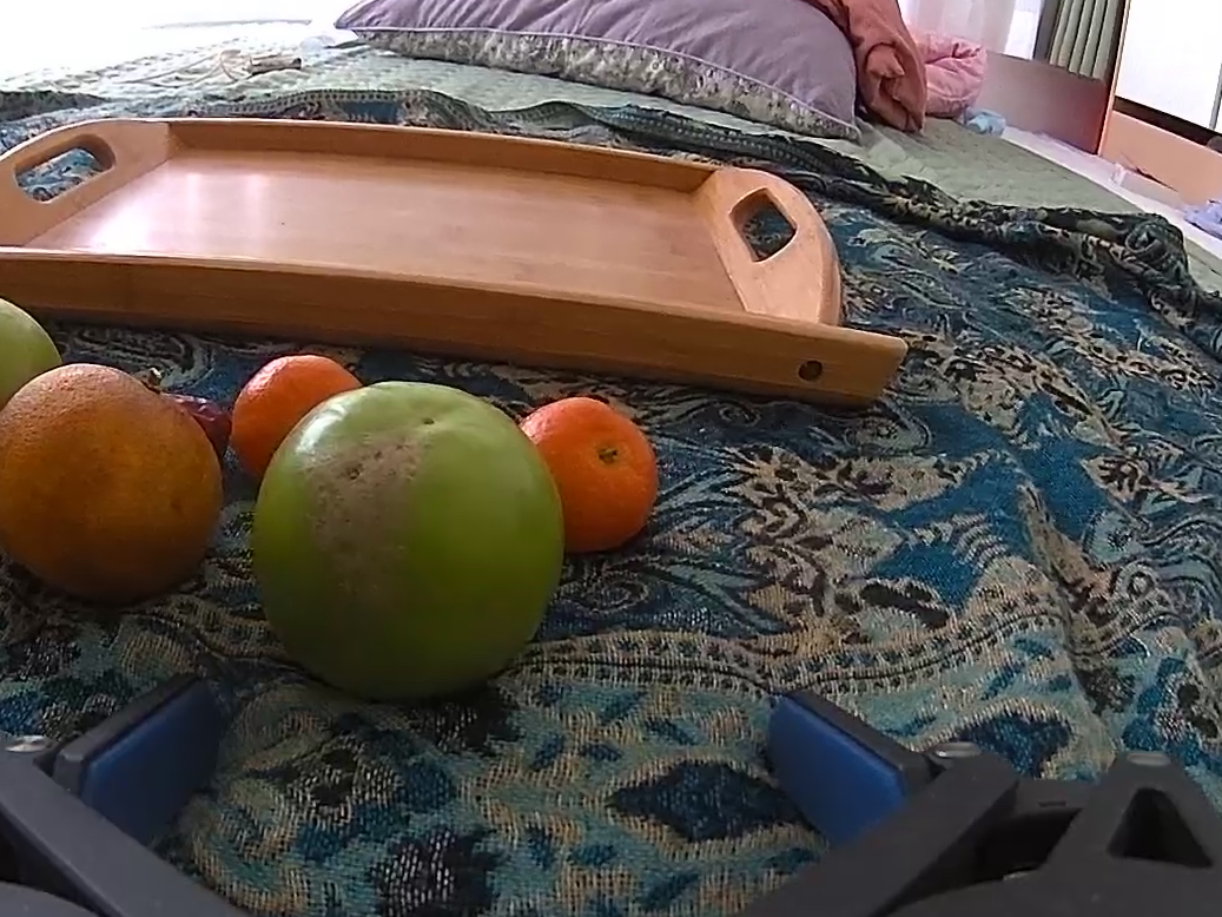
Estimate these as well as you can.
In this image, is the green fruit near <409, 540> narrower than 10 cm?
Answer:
yes
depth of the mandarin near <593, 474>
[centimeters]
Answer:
Depth: 18.9 cm.
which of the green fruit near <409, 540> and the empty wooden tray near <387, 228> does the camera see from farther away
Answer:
The empty wooden tray is further.
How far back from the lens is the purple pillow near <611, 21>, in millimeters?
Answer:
Looks like 921 mm.
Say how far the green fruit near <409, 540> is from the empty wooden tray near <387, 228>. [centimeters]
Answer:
That's roughly 25.7 cm.
